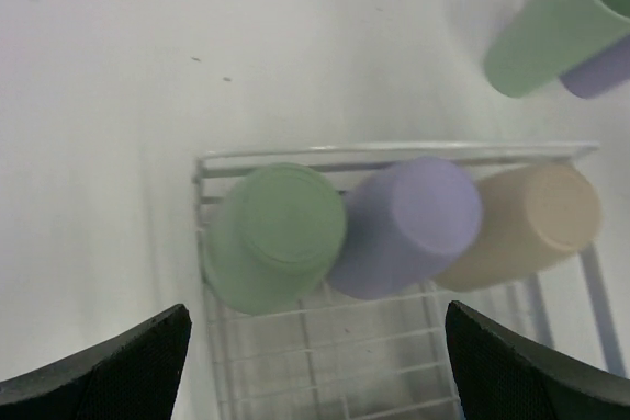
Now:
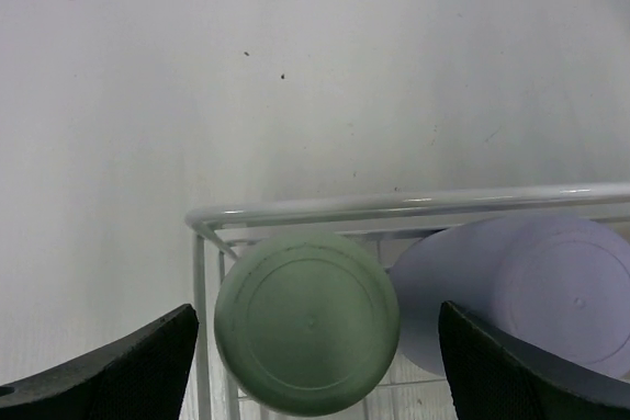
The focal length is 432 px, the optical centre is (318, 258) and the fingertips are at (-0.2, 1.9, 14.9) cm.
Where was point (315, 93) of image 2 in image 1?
[254, 94]
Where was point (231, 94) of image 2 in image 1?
[184, 91]
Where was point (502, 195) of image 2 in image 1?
[401, 146]
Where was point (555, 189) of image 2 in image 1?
[436, 143]
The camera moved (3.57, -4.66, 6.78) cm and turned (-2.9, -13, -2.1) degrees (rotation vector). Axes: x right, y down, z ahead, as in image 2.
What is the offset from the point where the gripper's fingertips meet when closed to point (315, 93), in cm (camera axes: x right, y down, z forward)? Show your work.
In image 1: (254, 94)
Lens distortion: small
Without the rotation = (254, 94) rotated by (2.9, 13, 2.1) degrees = (359, 69)
Shift in x = 359 - 315 = 44 px
Pixels from centre = 359 - 318 = 41 px
Depth = (focal length · move right - pixels from centre · move ahead) / shift = (432 · 3.57 - 41 · 6.78) / 44 = (1542.24 - 277.98) / 44 = 1264.26 / 44 = 28.7 cm
Right of the camera = (x - centre x) · depth / focal length = (315 - 318) · 28.7 / 432 = -0.2 cm
Down from the camera = (y - centre y) · depth / focal length = (93 - 258) · 28.7 / 432 = -11.0 cm
Offset = (right, down, depth) - fingertips = (-0.2, -11.0, 28.7) - (-0.2, 1.9, 14.9) = (0.0, -12.9, 13.8) cm
Is that point where the fingertips would close? no
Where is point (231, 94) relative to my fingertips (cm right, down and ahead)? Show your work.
In image 1: (184, 91)
Lens distortion: small
Without the rotation = (184, 91) rotated by (2.9, 13, 2.1) degrees = (291, 70)
Shift in x = 291 - 231 = 60 px
Pixels from centre = 291 - 318 = -27 px
Depth = (focal length · move right - pixels from centre · move ahead) / shift = (432 · 3.57 - (-27) · 6.78) / 60 = (1542.24 - (-183.06)) / 60 = 1725.3 / 60 = 28.8 cm
Right of the camera = (x - centre x) · depth / focal length = (231 - 318) · 28.8 / 432 = -5.8 cm
Down from the camera = (y - centre y) · depth / focal length = (94 - 258) · 28.8 / 432 = -10.9 cm
Offset = (right, down, depth) - fingertips = (-5.8, -10.9, 28.8) - (-0.2, 1.9, 14.9) = (-5.6, -12.8, 13.9) cm
Is that point where the fingertips would close? no
